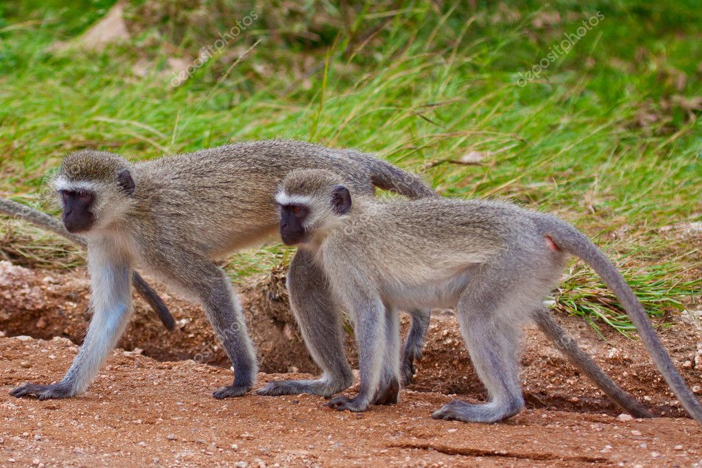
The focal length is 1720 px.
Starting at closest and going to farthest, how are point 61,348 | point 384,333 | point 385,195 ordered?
point 384,333 < point 61,348 < point 385,195

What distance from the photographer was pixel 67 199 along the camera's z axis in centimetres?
879

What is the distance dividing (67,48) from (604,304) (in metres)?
8.69

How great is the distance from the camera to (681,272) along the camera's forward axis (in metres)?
11.0

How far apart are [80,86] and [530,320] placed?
826 cm

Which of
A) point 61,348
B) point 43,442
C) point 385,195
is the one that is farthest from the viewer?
point 385,195

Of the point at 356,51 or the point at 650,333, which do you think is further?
the point at 356,51

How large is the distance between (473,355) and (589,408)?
2.06m

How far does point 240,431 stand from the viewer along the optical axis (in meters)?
7.81

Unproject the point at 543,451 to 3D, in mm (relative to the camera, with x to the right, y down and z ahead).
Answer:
(818, 927, 7332)

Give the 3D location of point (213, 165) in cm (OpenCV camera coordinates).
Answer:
(-76, -38, 955)

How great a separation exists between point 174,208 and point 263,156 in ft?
2.23

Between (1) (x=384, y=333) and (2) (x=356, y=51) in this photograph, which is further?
(2) (x=356, y=51)

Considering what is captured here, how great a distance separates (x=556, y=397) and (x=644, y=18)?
11.7m

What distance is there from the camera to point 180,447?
7.27 meters

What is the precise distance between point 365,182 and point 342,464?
2.93 m

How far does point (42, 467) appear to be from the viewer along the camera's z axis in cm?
652

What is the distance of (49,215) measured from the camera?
10812 millimetres

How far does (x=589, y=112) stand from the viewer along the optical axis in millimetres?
15984

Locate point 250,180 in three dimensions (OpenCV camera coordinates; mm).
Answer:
(-550, -294, 9391)

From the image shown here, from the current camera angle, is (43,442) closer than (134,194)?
Yes

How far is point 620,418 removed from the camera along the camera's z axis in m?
8.79

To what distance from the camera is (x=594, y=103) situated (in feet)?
54.6
